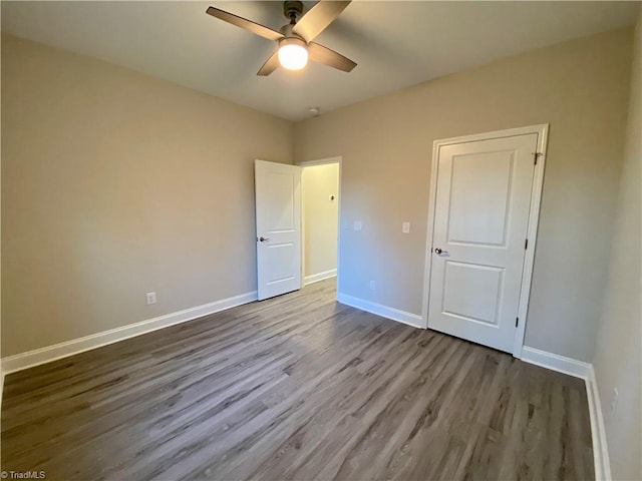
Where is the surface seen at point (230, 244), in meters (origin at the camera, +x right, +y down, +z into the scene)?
(-1.20, 0.05, 3.60)

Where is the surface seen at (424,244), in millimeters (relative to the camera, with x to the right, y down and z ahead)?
(1155, 39, 3021)

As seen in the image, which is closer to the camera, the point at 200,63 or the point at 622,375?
the point at 622,375

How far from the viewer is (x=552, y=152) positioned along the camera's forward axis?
2.23 m

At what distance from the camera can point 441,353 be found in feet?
8.53

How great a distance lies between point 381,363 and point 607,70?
284cm

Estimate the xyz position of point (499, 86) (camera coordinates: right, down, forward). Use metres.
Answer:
(1.59, -1.38, 2.43)

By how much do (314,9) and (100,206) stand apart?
2.48m

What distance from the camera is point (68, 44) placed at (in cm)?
222

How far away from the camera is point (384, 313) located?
3432 millimetres

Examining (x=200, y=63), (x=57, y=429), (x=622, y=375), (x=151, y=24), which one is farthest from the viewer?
(x=200, y=63)

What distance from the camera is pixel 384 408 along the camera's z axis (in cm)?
188

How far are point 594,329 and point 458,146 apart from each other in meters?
1.90

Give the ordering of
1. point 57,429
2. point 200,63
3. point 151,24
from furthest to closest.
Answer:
point 200,63
point 151,24
point 57,429

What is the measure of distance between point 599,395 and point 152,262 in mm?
3904

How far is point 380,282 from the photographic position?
3.45 m

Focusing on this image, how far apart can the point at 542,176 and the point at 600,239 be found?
63 cm

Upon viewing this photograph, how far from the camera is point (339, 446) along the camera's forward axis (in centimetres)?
158

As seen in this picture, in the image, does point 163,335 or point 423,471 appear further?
point 163,335

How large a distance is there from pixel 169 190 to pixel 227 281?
4.35 ft

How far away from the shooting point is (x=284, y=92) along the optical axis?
123 inches

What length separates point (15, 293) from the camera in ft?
7.22

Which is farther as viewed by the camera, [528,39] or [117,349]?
[117,349]
